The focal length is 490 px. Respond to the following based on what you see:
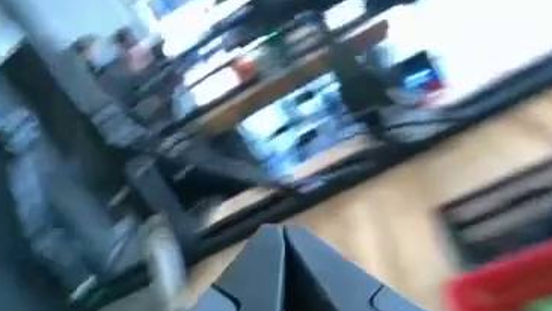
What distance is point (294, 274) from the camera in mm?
88

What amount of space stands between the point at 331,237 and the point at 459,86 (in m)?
0.331

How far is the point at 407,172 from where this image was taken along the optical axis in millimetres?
694

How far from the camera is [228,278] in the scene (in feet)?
0.251

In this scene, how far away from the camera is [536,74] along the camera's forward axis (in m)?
0.713

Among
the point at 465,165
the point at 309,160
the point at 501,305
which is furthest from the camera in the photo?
the point at 309,160

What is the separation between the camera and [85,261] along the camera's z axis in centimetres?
83.3

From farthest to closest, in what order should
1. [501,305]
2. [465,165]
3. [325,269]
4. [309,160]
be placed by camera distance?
[309,160] → [465,165] → [501,305] → [325,269]

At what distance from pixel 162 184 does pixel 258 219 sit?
0.161 m

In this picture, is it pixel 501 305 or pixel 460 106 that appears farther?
pixel 460 106

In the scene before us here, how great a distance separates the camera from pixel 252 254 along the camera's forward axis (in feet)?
0.287

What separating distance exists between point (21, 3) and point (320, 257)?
816 mm

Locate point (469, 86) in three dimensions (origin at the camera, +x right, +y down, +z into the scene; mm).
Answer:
(295, -104, 772)

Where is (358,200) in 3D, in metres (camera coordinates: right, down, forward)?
(0.115, 0.063, 0.700)

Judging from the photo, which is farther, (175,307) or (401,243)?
(175,307)

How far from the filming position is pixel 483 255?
46.5 cm

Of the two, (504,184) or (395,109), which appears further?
(395,109)

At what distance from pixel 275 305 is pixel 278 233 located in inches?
1.23

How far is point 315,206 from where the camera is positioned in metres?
0.751

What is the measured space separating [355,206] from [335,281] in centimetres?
62.3

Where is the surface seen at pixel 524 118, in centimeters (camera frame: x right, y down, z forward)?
(32.1, -4.8, 65.7)

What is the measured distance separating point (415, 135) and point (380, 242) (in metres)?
0.207

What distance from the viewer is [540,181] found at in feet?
1.519
